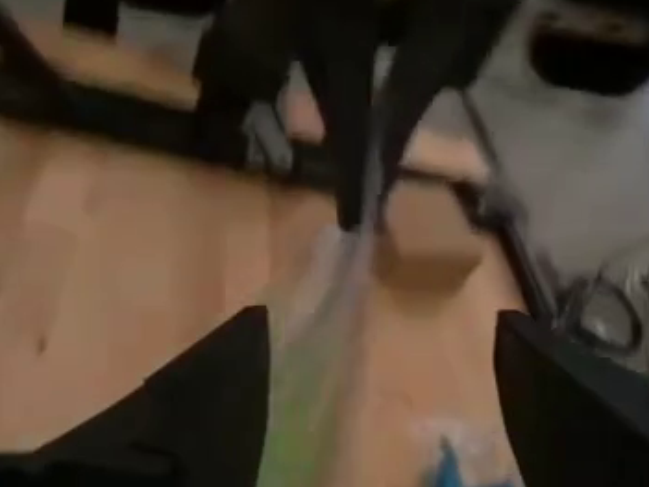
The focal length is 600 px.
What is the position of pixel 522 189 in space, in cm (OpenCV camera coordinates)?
(81.3, -22.1, 245.5)

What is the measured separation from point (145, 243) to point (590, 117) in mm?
3274

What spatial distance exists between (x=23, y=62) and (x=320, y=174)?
0.313 metres

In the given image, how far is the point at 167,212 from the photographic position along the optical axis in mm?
567

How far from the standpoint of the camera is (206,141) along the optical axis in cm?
62.2

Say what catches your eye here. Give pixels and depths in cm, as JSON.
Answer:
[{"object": "small tan box", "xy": [428, 250], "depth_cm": 59.4}]

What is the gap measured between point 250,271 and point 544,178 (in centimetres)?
230.0

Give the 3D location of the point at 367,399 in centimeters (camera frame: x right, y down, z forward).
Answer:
(3.6, 13.2, 51.0)

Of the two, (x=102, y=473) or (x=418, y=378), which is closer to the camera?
(x=102, y=473)

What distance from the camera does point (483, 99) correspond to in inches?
114.82

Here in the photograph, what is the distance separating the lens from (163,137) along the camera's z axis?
0.606m

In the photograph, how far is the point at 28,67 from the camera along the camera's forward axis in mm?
540

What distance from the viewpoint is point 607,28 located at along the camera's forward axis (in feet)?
0.598

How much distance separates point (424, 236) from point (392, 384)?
0.158 m

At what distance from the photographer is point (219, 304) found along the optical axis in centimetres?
51.6

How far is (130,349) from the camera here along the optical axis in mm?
455

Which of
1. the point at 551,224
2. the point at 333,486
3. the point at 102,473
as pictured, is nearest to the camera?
the point at 102,473

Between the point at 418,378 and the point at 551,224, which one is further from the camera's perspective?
the point at 551,224
